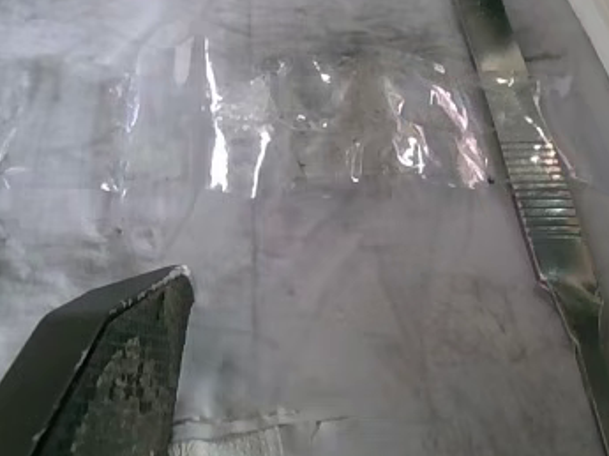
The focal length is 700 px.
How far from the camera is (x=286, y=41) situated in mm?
138

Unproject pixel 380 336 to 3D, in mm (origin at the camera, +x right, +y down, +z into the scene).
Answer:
(11, 15, 97)

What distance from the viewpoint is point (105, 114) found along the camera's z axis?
122mm

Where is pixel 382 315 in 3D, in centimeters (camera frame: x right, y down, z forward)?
(1.1, 1.2, 9.9)

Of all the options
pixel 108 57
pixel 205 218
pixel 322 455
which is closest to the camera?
pixel 322 455

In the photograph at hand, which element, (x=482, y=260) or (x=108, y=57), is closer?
(x=482, y=260)

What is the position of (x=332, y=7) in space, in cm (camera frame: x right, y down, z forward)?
(0.6, -4.7, 14.6)

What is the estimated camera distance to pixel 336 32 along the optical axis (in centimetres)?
14.0

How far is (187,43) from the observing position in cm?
13.6

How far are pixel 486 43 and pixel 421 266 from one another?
6.0 cm

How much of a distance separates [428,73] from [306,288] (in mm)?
55

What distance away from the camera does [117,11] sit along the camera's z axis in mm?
141

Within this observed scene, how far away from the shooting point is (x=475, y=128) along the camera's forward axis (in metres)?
0.124

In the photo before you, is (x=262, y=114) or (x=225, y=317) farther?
(x=262, y=114)

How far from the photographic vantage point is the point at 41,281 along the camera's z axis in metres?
0.100

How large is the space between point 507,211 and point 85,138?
7.1 cm

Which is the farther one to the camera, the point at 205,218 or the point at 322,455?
the point at 205,218

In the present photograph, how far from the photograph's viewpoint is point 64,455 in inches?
2.45

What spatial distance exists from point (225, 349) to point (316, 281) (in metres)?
0.017

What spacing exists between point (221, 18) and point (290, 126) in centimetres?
3.5

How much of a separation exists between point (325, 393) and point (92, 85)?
0.071 m

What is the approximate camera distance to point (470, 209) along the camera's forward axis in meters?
0.112

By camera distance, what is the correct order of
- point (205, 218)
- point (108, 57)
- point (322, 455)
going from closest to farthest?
point (322, 455)
point (205, 218)
point (108, 57)
